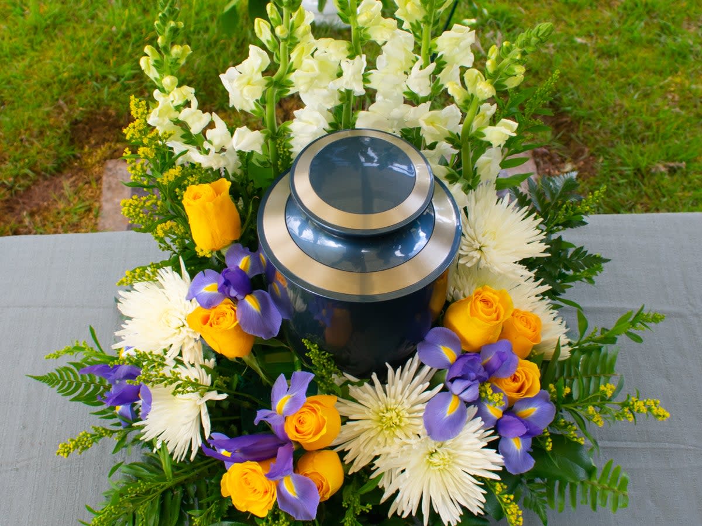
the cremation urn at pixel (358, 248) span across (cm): 16
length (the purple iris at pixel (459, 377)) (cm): 9
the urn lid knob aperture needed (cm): 11
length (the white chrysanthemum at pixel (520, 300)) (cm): 12
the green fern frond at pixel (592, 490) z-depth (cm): 77
